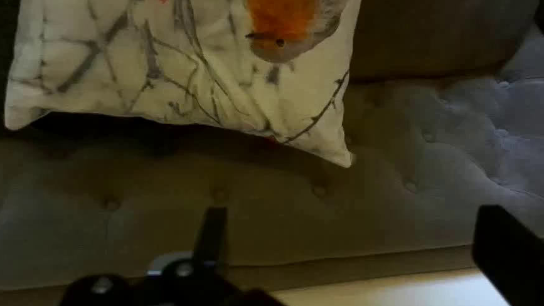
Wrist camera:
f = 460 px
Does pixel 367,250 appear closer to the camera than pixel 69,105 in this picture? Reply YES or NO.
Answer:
NO
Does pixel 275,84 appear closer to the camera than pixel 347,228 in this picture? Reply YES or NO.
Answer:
YES
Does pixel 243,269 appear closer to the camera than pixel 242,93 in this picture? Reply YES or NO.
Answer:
NO
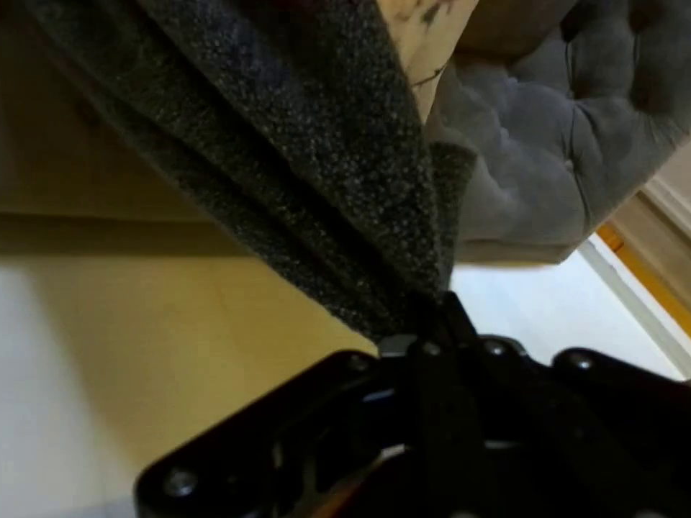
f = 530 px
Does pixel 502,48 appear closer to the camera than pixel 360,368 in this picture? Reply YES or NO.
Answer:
NO
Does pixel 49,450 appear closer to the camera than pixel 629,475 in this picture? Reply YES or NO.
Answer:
NO
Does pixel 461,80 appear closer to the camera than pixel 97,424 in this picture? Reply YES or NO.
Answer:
NO
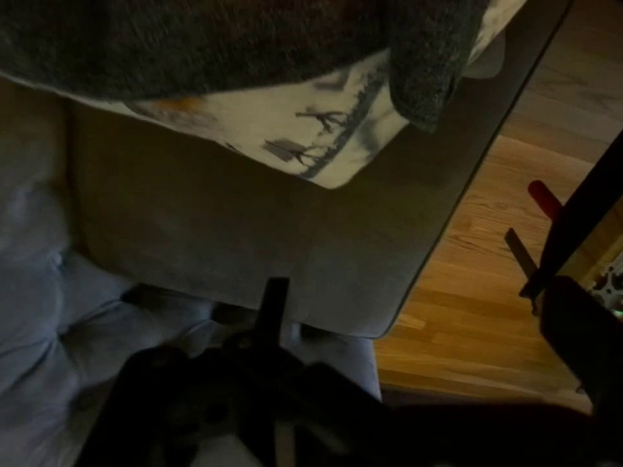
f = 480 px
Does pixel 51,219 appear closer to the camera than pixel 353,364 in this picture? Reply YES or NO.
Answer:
YES
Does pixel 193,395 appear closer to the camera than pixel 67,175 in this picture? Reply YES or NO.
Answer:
YES
